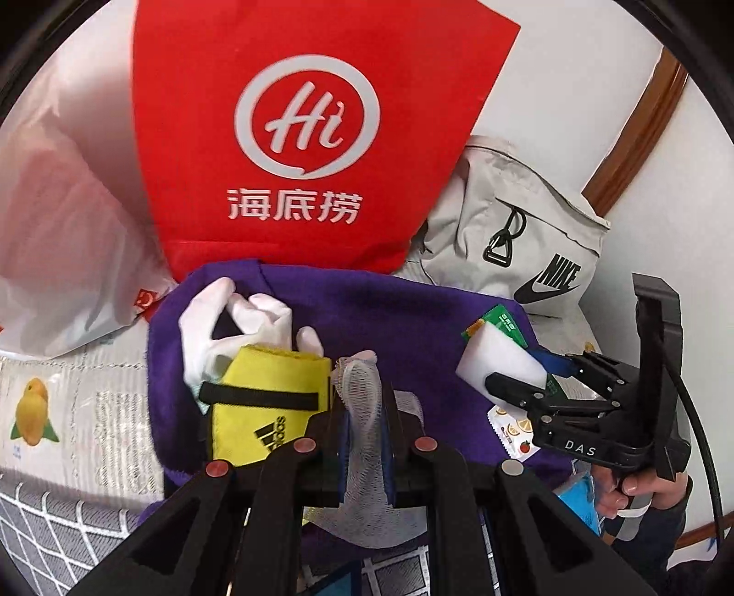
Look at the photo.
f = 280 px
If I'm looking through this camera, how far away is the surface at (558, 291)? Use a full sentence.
The surface at (558, 291) appears at a camera distance of 30.4 cm.
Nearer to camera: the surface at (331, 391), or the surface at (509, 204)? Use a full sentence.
Between the surface at (331, 391) and the surface at (509, 204), the one that comes first in depth is the surface at (331, 391).
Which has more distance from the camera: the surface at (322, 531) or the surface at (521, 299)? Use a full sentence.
Ranking the surface at (521, 299) and the surface at (322, 531) by depth, the farther comes out as the surface at (521, 299).
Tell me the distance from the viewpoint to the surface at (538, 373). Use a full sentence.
The distance between the camera and the surface at (538, 373) comes out to 20.9 cm.
